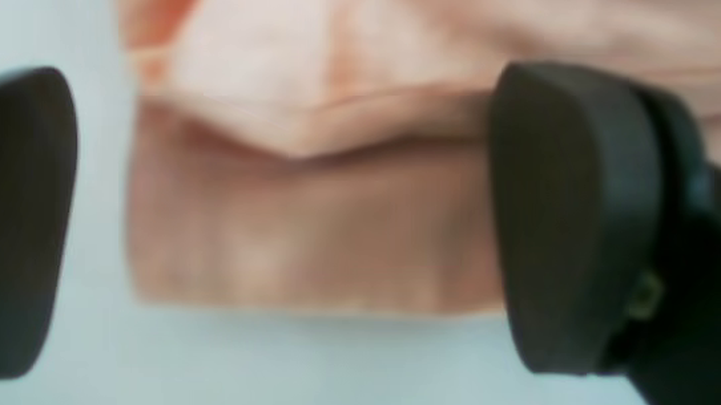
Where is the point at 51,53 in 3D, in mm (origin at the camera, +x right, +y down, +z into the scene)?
(-66, -32, 148)

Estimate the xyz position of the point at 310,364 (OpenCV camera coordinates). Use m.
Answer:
(-0.010, 0.032, 0.145)

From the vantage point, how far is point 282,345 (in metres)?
0.146

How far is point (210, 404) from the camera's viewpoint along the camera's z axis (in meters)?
0.152

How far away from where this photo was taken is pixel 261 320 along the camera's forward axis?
5.74 inches

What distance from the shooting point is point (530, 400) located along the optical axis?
0.136 meters

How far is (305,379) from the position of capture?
0.146 m

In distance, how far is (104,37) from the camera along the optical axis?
0.144m

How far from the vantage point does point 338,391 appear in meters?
0.145

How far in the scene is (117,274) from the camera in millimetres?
152

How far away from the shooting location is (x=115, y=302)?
0.504 feet
